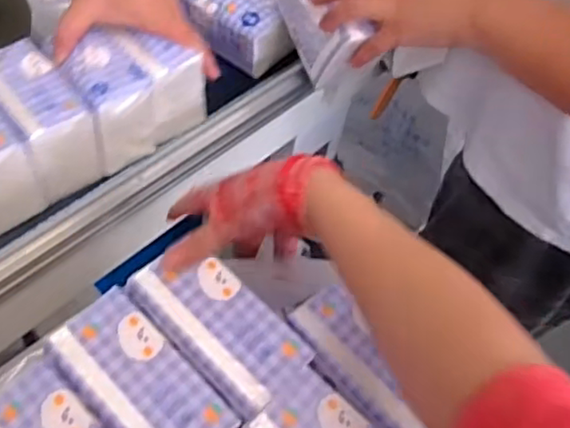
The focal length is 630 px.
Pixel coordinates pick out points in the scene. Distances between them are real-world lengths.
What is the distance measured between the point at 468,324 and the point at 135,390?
0.20 meters

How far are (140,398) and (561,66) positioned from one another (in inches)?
15.09

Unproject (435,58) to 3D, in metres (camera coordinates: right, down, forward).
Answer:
(0.156, -0.165, 0.670)

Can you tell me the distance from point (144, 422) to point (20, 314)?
215 millimetres

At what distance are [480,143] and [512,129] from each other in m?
0.05

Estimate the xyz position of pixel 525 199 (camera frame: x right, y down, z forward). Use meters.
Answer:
(0.244, -0.018, 0.672)

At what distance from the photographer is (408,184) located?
150.8 centimetres

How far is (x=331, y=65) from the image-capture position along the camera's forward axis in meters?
0.61

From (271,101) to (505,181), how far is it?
0.852ft

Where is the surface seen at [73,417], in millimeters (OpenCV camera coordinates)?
(-126, 119, 373)

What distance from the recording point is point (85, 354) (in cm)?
39.5

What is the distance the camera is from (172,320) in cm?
41.5

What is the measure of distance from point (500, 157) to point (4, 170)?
1.593ft

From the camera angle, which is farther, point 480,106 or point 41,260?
point 480,106

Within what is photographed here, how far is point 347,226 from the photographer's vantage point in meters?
0.39

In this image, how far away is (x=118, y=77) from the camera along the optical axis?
54.4 centimetres

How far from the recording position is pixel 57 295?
1.843 ft

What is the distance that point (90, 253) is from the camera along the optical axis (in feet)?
1.86

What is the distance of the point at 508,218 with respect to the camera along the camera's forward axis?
2.313 ft
